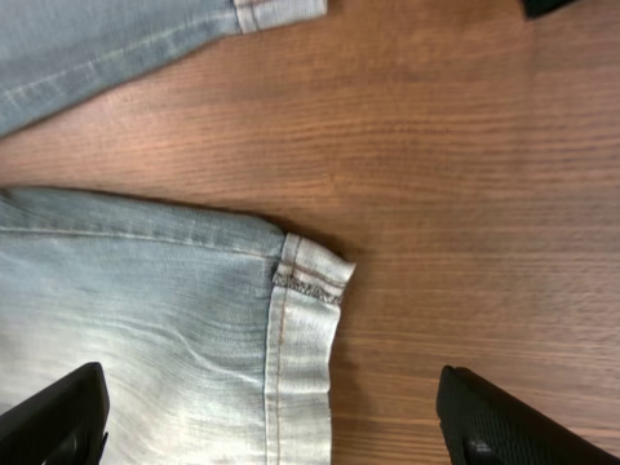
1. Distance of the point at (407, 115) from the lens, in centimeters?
16.9 cm.
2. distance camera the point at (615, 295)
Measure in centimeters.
18.1 cm.
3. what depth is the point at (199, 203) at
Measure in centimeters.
19.8 cm.
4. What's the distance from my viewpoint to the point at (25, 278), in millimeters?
229 mm.
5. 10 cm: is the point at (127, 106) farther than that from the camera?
Yes.
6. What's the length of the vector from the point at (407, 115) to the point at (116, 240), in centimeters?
15.3 cm.
